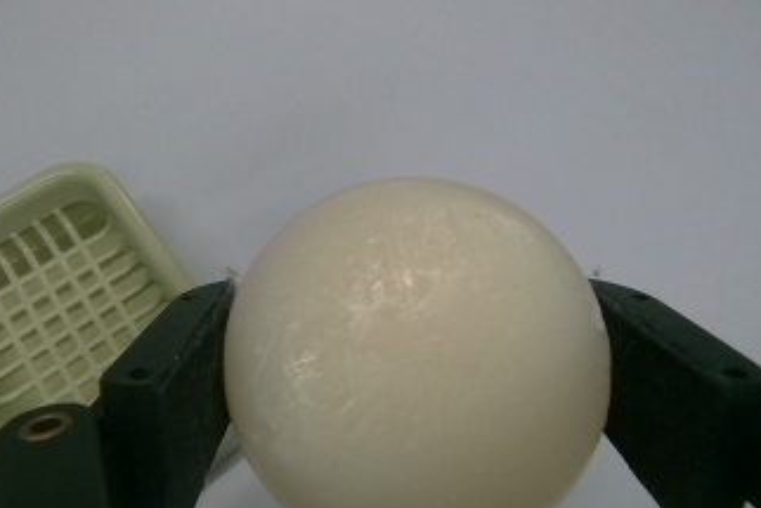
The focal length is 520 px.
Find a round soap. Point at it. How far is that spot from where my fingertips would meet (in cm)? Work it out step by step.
Where the fingertips would meet: at (396, 317), depth ≈ 11.4 cm
Round soap: at (417, 360), depth ≈ 7.3 cm
Ahead = object depth − fingertip depth = 7.3 − 11.4 = -4.1 cm
Right of the fingertips ≈ 0.0 cm
Down from the fingertips ≈ 0.3 cm
Total distance = √(ahead² + right² + down²) = √((-4.1)² + 0.0² + 0.3²) = 4.1 cm
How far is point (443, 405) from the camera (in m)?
0.072
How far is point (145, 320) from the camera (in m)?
0.177
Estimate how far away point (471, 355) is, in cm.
7.3
